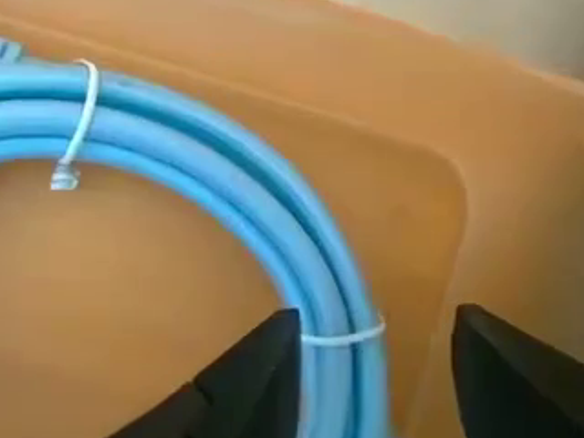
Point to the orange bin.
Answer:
(561, 170)

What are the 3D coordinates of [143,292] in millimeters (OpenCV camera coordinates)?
(-37, 19, 149)

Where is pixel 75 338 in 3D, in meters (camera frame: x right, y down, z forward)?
(-0.054, 0.030, 0.149)

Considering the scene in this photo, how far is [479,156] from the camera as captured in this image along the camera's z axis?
5.98 inches

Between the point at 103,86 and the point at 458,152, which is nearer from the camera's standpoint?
the point at 103,86

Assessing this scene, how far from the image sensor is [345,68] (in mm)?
148

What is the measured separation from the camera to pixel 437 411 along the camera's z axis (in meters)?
0.158

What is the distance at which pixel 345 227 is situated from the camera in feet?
0.503

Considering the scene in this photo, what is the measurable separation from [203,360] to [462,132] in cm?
8.9

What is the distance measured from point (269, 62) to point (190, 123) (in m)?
0.033

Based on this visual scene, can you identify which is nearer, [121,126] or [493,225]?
[121,126]

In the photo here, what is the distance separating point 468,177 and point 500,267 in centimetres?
2.5

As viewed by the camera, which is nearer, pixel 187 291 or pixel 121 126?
pixel 121 126

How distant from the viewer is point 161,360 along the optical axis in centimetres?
15.2

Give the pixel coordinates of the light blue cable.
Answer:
[77,134]

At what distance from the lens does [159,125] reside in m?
0.123

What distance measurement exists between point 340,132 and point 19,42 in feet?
0.258

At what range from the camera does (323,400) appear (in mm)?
124

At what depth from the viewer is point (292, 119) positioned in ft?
0.489
